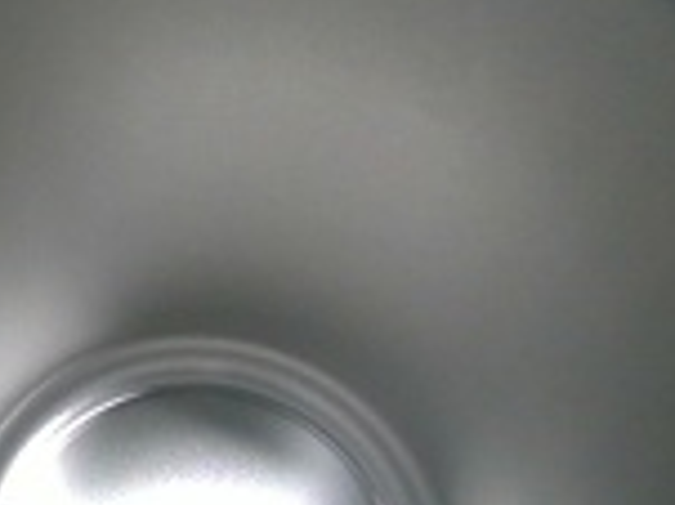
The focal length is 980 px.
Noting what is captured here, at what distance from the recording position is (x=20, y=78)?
3.56 inches

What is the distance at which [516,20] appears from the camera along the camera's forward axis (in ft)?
0.305

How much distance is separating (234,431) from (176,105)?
43mm

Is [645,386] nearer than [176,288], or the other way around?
[645,386]

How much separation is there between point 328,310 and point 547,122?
0.034m

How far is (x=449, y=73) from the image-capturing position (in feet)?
0.319

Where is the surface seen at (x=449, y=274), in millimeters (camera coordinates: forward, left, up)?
(105, -11, -2)

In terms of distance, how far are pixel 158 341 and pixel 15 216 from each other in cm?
2.9

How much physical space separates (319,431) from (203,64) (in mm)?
49

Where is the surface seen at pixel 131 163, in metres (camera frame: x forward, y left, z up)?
(0.102, 0.022, 0.010)

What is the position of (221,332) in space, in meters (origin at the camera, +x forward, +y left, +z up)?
(0.120, 0.015, -0.010)

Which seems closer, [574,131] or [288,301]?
[574,131]

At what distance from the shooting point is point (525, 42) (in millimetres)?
93

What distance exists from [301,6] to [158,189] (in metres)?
0.025

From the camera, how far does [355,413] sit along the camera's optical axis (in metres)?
0.120

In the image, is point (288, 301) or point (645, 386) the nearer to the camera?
point (645, 386)

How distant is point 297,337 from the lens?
11.9 centimetres

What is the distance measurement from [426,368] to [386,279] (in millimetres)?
11

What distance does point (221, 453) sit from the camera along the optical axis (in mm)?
119

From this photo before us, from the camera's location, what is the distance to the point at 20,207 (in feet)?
0.318

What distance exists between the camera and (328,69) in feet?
0.326
